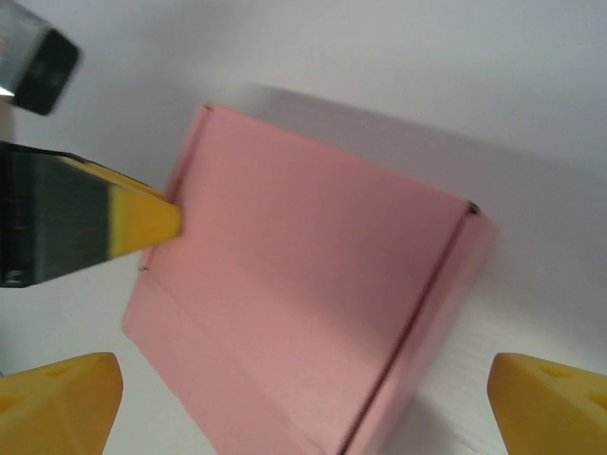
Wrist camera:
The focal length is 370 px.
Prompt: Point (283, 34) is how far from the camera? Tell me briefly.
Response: From the lens, point (283, 34) is about 232 mm away.

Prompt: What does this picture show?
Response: A closed pink box sits on a pale surface, with yellow-tipped dark gripper parts at the left and yellow fingertips at the lower corners.

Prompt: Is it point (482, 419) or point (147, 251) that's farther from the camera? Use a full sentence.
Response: Out of point (482, 419) and point (147, 251), the one further from the camera is point (147, 251).

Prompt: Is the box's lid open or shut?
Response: The box's lid is shut.

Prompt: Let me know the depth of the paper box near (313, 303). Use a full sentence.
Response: The picture puts the paper box near (313, 303) at a depth of 146 mm.

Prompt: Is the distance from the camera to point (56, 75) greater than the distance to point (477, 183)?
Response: yes

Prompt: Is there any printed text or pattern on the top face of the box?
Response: No, the top face of the box is plain, with no print or pattern.

